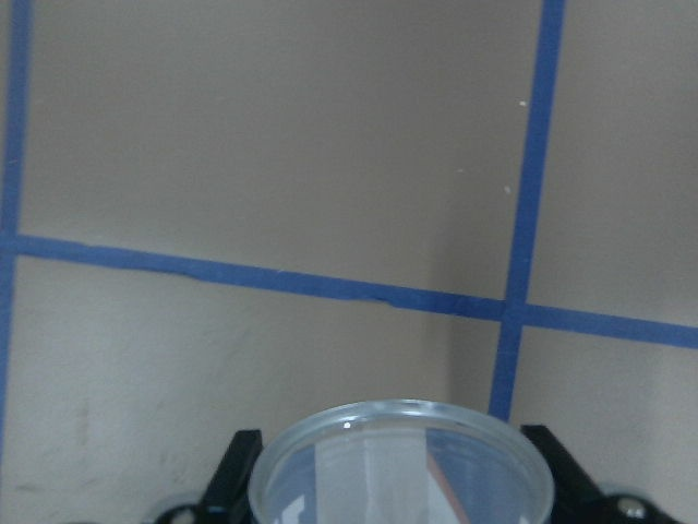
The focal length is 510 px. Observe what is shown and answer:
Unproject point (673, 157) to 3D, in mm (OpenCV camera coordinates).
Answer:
(141, -46, 220)

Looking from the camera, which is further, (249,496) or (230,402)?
(230,402)

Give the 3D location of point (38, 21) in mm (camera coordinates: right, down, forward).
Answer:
(-141, -110, 227)

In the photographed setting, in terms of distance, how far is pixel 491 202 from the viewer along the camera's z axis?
22.5 cm

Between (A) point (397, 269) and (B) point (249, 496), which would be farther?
(A) point (397, 269)

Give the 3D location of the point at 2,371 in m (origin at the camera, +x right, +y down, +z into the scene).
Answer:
(-0.166, 0.051, 0.240)

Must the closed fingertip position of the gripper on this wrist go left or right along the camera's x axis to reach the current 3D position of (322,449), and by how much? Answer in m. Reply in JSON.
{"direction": "left", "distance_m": 0.021}

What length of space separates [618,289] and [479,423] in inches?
4.33

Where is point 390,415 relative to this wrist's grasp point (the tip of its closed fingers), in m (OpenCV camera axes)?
(0.001, -0.010, 0.000)

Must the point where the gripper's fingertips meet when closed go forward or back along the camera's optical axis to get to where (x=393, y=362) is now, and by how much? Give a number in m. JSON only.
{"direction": "forward", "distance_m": 0.071}

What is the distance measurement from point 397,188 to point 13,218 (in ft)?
0.58

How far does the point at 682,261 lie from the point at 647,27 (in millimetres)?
102

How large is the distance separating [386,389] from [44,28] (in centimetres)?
22.5

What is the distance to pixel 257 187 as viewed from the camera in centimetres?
22.9

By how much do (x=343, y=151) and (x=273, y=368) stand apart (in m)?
0.10

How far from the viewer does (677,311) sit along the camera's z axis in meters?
0.23

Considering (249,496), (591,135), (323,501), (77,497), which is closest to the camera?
(249,496)

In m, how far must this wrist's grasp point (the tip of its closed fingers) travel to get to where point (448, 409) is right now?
0.02

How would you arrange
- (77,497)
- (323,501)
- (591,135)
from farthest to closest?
(77,497) → (591,135) → (323,501)

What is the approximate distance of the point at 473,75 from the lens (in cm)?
22.1

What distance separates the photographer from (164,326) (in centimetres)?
23.5

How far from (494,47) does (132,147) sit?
0.548 feet

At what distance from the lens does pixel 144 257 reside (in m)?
0.23

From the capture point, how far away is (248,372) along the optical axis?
235 millimetres

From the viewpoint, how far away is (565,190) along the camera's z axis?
0.22 metres

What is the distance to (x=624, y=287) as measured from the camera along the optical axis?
22.5cm

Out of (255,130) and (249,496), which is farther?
(255,130)
